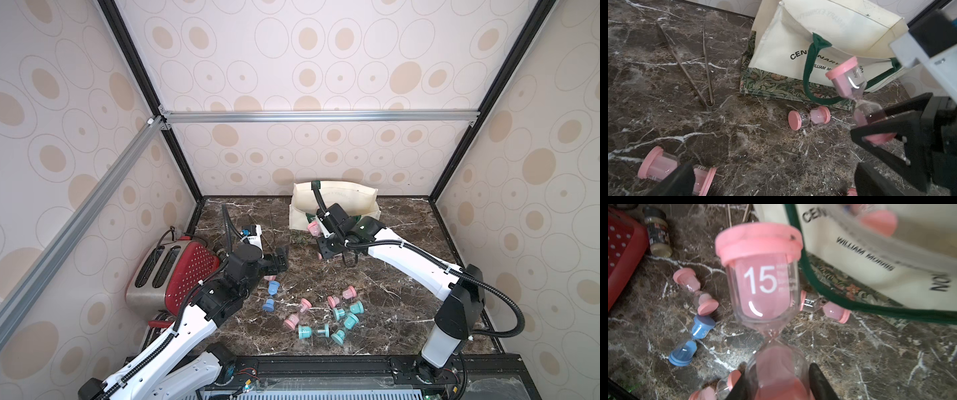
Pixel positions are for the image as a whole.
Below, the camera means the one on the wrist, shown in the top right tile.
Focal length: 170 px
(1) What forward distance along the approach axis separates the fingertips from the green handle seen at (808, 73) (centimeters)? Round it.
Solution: The green handle seen at (808, 73): 21 centimeters.
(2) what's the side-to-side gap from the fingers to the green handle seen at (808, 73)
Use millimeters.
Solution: Should be 62 millimeters right.
